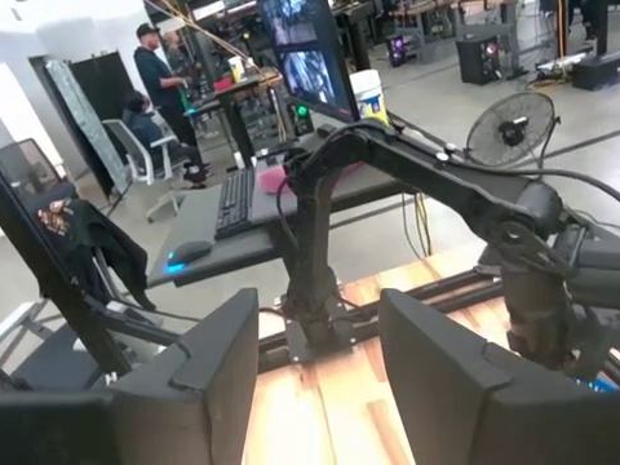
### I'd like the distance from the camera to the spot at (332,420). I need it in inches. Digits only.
25.5

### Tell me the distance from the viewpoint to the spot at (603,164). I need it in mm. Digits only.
2822

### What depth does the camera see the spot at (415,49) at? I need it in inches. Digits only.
272.4

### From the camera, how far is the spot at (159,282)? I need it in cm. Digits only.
108.1

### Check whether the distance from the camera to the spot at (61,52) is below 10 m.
yes

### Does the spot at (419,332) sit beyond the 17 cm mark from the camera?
no

